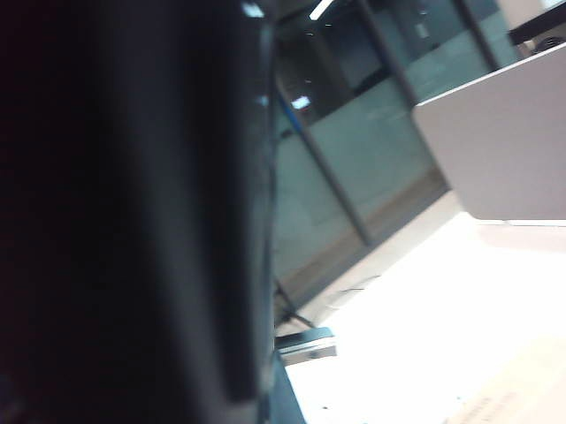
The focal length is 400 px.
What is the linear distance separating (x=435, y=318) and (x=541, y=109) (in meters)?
0.42

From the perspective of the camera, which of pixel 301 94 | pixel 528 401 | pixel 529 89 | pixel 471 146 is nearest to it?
pixel 528 401

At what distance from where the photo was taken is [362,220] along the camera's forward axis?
3.58 m

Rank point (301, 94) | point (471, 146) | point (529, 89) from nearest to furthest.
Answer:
point (529, 89)
point (471, 146)
point (301, 94)

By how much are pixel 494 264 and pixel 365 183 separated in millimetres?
2764

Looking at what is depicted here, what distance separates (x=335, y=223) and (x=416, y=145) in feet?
3.33

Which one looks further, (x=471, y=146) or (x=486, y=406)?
(x=471, y=146)

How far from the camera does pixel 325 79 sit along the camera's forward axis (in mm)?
3469

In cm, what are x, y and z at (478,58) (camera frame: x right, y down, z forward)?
(171.3, -137.2, 364.5)

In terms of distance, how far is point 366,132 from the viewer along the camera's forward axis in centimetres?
353.6

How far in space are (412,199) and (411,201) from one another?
0.083ft

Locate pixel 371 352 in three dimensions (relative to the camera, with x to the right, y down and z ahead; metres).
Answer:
(0.165, 0.279, 0.795)

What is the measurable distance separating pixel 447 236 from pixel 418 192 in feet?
8.87

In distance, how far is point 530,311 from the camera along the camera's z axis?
657 millimetres

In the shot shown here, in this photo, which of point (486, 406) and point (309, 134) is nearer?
point (486, 406)

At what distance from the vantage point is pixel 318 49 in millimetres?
3449

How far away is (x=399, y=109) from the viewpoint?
3.57 meters

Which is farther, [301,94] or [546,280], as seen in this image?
[301,94]

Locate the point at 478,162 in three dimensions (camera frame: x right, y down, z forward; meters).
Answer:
(0.422, -0.108, 0.894)

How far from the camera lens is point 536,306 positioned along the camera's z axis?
2.163 ft

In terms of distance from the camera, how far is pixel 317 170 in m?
3.49

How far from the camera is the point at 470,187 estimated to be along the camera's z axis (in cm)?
97.0

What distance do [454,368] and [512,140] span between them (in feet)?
1.48
